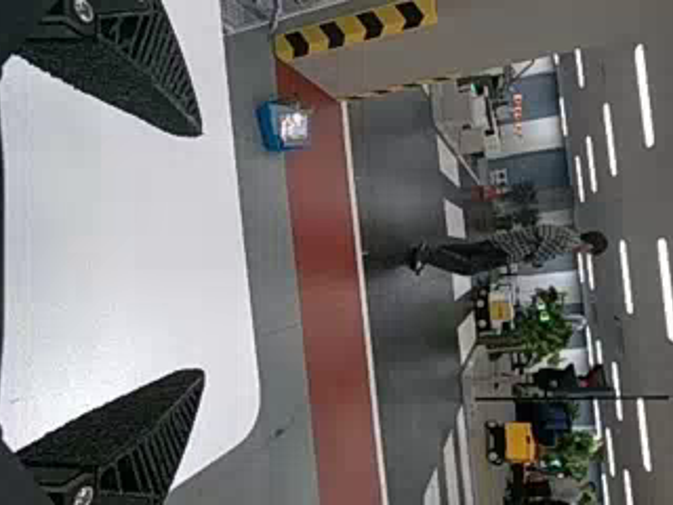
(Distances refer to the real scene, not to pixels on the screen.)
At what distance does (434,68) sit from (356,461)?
7.514 ft

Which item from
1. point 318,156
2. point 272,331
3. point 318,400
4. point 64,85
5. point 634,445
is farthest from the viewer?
point 634,445

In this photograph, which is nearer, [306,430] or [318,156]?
[306,430]

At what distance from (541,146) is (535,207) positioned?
964mm

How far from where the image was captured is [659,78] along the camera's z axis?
4692 millimetres

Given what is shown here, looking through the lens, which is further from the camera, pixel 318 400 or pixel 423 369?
pixel 423 369

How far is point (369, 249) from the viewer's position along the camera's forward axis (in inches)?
126.22

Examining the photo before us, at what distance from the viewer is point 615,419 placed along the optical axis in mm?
6889

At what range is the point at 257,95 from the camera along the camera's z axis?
6.853 feet

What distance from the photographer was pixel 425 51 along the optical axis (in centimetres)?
231.3

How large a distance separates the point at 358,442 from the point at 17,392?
8.658 ft

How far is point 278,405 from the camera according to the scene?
6.406 ft

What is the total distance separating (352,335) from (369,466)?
0.80 metres

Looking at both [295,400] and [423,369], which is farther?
[423,369]

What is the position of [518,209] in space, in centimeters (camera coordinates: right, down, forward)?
(297.4, -70.5, 717.2)

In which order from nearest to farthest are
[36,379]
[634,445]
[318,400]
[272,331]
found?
1. [36,379]
2. [272,331]
3. [318,400]
4. [634,445]

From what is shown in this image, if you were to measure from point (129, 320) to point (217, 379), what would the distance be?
105 millimetres

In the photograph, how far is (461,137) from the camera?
22.363 ft

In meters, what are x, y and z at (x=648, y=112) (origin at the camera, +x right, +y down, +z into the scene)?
(3.809, -1.712, 5.151)

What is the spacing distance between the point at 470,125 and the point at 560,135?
1.47 meters

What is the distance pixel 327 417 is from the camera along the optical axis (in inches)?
92.02

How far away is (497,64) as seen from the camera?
2531 mm

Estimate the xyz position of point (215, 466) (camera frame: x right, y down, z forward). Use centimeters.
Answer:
(-39.7, 71.1, 156.7)
